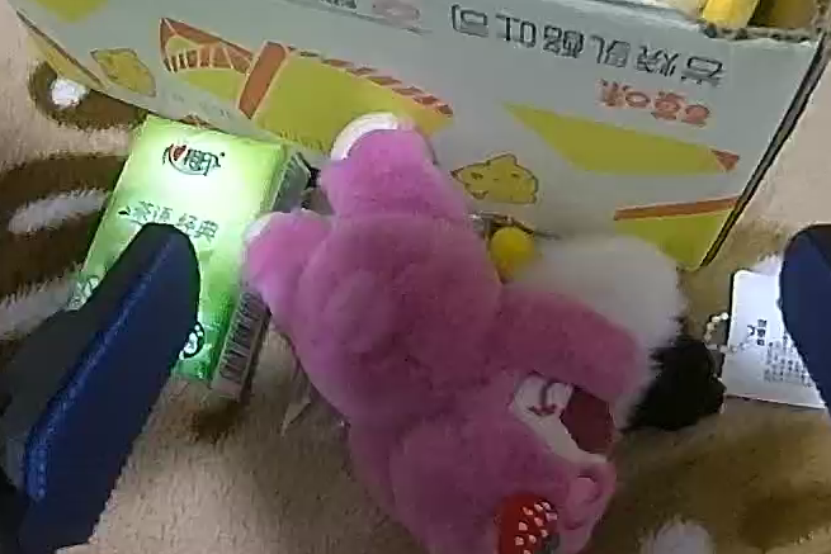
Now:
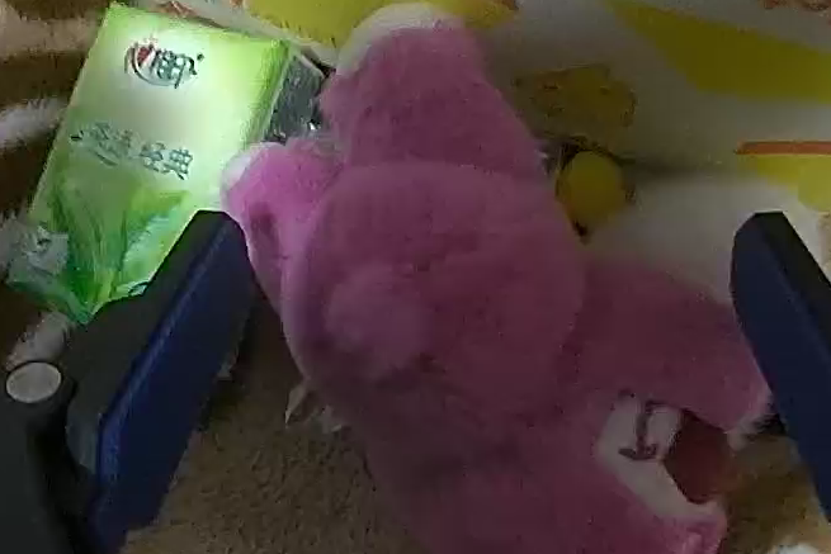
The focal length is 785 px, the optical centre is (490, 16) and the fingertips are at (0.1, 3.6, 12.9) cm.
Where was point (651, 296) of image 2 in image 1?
[548, 303]
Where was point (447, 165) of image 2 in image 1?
[405, 213]
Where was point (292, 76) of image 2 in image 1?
[290, 171]
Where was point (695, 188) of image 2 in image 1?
[586, 246]
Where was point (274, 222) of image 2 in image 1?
[282, 264]
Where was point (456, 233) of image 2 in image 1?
[413, 252]
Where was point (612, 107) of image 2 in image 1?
[521, 187]
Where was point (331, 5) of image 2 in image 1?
[322, 118]
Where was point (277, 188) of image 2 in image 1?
[284, 241]
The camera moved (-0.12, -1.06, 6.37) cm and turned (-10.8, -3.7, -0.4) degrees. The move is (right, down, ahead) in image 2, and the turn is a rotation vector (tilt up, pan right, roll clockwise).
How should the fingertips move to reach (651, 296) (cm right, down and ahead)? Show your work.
Match in image 1: (548, 303)
Lens distortion: noticeable, but triangulation still works here
With the camera's turn undone = (548, 303) rotated by (10.8, 3.7, 0.4) degrees = (594, 146)
Parallax in y = 146 - 296 = -150 px
Pixels from centre = 146 - 16 = 130 px
Depth = (focal length * move down - pixels from centre * move ahead) / parallax = (785 * (-1.06) - 130 * 6.37) / (-150) = (-832.1 - 828.1) / (-150) = -1660.2 / (-150) = 11.1 cm
Right of the camera ≈ 2.4 cm
Down from the camera ≈ 4.2 cm
From the fingertips = (right, down, depth) - fingertips = (2.4, 4.2, 11.1) - (0.1, 3.6, 12.9) = (2.3, 0.6, -1.8) cm
Between the fingers? maybe
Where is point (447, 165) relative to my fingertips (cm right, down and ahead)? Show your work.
Match in image 1: (405, 213)
Lens distortion: small
With the camera's turn undone = (405, 213) rotated by (10.8, 3.7, 0.4) degrees = (457, 60)
Parallax in y = 60 - 165 = -105 px
Pixels from centre = 60 - 16 = 44 px
Depth = (focal length * move down - pixels from centre * move ahead) / parallax = (785 * (-1.06) - 44 * 6.37) / (-105) = (-832.1 - 280.28) / (-105) = -1112.38 / (-105) = 10.6 cm
Right of the camera = (x - centre x) * depth / focal length = (447 - 490) * 10.6 / 785 = -0.6 cm
Down from the camera = (y - centre y) * depth / focal length = (165 - 16) * 10.6 / 785 = 2.0 cm
From the fingertips = (right, down, depth) - fingertips = (-0.6, 2.0, 10.6) - (0.1, 3.6, 12.9) = (-0.7, -1.6, -2.3) cm
Between the fingers? no
